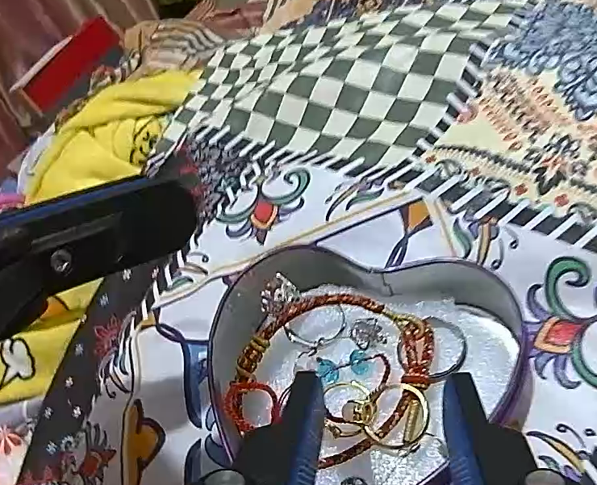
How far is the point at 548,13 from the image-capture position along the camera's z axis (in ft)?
0.761

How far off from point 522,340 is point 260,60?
297 mm

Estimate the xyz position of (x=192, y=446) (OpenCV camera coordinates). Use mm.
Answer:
(-41, 74, 171)

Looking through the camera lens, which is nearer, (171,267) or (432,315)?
(432,315)

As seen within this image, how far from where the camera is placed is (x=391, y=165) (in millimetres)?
212

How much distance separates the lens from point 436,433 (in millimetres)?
125

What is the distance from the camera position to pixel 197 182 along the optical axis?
0.906 feet

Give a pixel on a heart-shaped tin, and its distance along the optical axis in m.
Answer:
(514, 330), 0.131 m

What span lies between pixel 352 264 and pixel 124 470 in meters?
0.120

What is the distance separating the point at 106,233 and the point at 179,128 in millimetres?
279

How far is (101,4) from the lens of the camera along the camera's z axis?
1.554 meters

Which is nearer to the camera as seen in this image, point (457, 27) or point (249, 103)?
point (457, 27)

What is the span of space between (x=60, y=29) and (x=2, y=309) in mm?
1844

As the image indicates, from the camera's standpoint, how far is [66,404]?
24.9 centimetres

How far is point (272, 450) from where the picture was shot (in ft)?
0.295

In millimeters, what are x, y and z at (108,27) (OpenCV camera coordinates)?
(-487, -530, 1095)

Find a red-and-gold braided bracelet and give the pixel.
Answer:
(311, 321)

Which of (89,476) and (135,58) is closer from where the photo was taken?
(89,476)

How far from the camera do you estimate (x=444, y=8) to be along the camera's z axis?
262 mm
